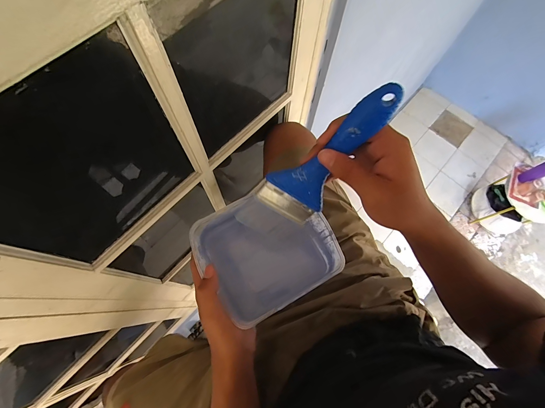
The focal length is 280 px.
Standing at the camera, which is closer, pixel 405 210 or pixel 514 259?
pixel 405 210

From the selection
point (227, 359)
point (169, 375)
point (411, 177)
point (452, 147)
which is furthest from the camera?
point (452, 147)

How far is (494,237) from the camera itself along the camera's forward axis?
2181mm

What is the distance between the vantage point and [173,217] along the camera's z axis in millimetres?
2205

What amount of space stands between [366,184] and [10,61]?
11.21 inches

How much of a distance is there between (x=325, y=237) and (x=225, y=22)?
2275 mm

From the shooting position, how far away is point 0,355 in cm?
41.6

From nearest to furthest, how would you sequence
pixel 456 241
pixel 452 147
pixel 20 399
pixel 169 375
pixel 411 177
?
1. pixel 411 177
2. pixel 456 241
3. pixel 169 375
4. pixel 20 399
5. pixel 452 147

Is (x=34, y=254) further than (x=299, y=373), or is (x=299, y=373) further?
(x=299, y=373)

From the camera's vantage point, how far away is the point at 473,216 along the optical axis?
225.9cm

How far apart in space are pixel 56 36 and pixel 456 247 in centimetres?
39.7

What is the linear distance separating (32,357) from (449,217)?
298.4 cm

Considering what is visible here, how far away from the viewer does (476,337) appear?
36.8cm

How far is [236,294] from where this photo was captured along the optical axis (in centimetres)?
38.9

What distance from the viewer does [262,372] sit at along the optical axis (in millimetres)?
418

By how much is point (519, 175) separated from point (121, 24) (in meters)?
2.401

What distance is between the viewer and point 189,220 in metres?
2.227

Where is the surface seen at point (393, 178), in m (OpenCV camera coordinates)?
(0.108, -0.022, 0.245)

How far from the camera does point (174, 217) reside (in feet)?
7.238

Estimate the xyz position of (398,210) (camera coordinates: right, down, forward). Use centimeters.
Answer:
(11.6, 0.6, 25.3)

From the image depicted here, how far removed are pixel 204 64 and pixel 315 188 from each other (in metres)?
2.372

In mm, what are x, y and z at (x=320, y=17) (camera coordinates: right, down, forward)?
(82, -321, 474)

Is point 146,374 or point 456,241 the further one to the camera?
point 146,374
